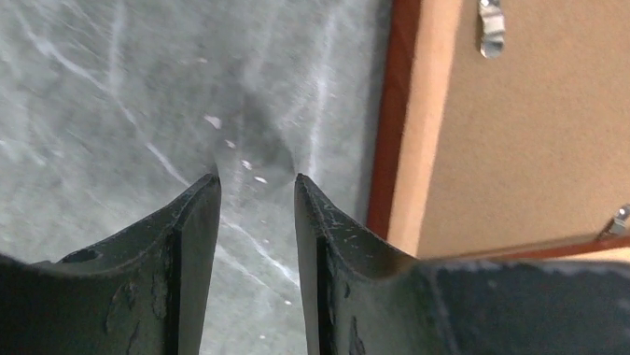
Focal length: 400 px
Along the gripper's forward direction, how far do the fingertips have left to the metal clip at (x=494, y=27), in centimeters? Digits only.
3.9
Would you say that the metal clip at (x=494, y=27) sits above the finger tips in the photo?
yes
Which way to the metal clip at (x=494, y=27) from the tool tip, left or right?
right
